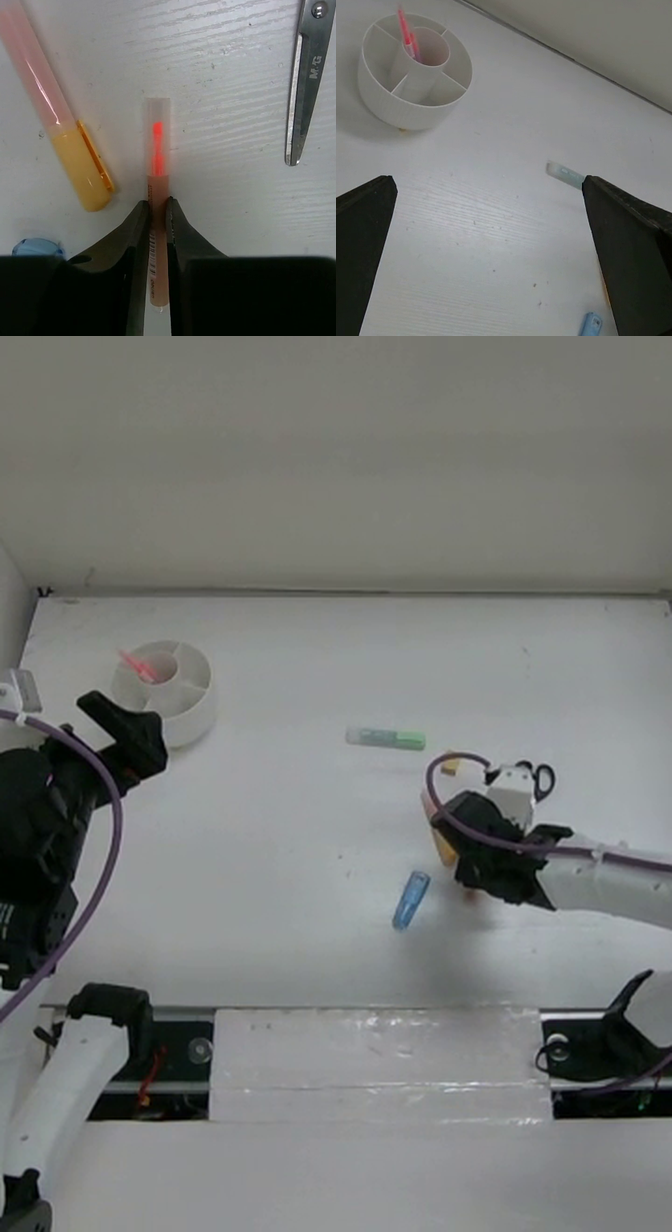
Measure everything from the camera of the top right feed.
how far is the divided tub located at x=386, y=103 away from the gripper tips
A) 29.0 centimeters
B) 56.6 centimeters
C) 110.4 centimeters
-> A
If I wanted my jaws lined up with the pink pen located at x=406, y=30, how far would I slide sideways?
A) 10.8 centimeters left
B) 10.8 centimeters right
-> A
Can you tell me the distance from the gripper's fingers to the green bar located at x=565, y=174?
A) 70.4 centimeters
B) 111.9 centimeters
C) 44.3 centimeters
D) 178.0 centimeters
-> C
